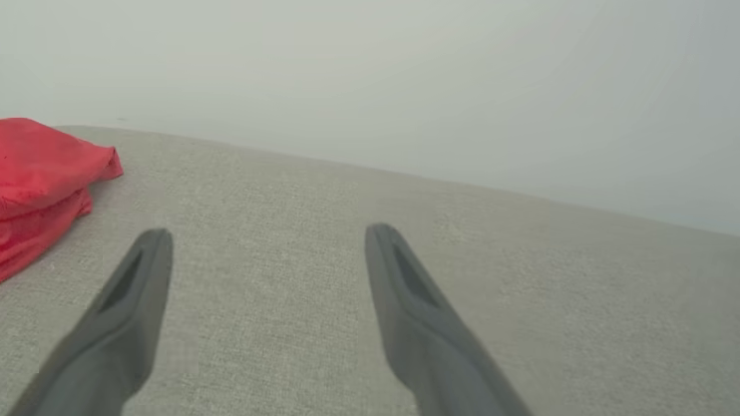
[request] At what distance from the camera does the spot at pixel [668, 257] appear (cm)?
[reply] 43.5 centimetres
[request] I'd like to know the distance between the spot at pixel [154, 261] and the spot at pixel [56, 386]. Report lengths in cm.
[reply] 3.0 centimetres
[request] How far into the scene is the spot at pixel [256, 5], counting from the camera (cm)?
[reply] 60.8 centimetres
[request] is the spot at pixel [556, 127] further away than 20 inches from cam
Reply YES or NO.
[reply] YES
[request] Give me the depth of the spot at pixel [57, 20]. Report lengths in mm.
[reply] 623 millimetres
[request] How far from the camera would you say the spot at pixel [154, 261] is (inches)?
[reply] 3.5 inches
